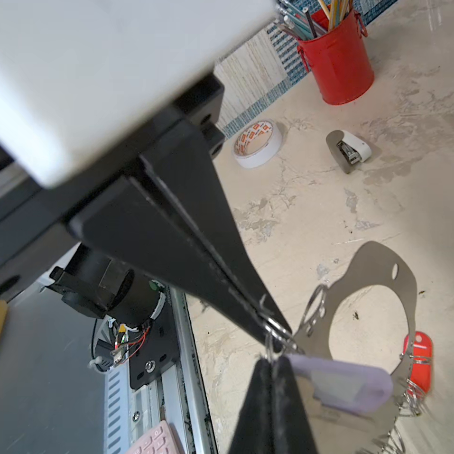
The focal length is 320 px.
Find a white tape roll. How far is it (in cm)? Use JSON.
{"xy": [258, 142], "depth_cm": 55.0}
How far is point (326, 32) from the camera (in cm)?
46.9
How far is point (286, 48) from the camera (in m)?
0.68
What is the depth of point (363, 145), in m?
0.42
